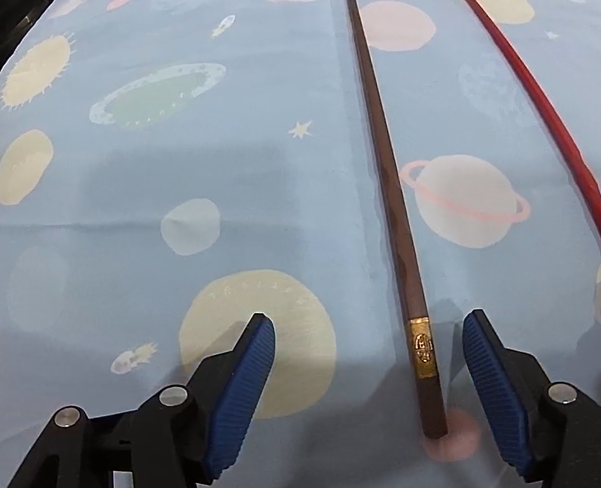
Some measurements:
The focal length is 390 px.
Query: Estimate how far from the lens the spot at (591, 157) is. Write numbers in words.
Result: fourteen centimetres
Query: what is distance of the spot at (87, 210) to the camera
Write numbers in words.
Result: sixteen centimetres
Query: How far back from the lens is the spot at (349, 372)? Write numbers in words.
Result: twelve centimetres
Query: How far away does the spot at (317, 417) sit from the point where this was shot? Write numbers in words.
Result: twelve centimetres
Query: So how far away from us is the spot at (406, 116) in this picture? Write numbers in words.
Result: sixteen centimetres
Query: What's the distance from my viewpoint to the spot at (550, 359)? Write numbers in words.
Result: eleven centimetres
Query: Compute the depth of the spot at (324, 328) in camera coordinates. Write numbers in words.
Result: thirteen centimetres
